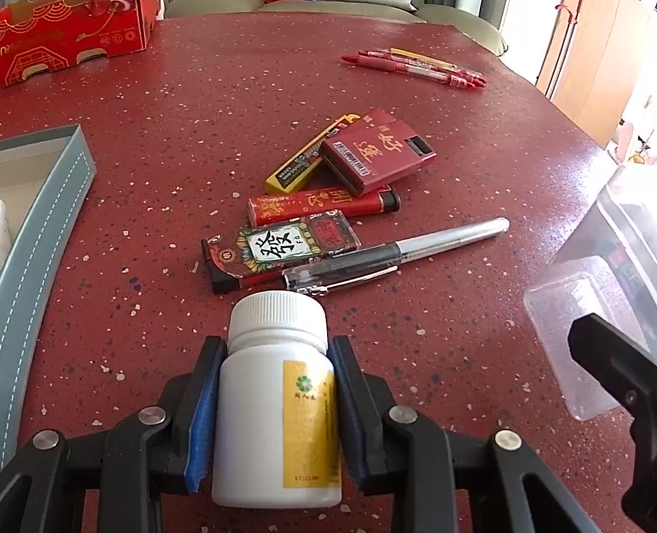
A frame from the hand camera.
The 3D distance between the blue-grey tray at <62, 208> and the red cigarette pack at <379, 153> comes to 6.5 inches.
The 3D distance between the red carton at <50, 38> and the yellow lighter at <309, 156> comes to 14.1 inches.
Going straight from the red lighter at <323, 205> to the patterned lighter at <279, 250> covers 1.4 inches.
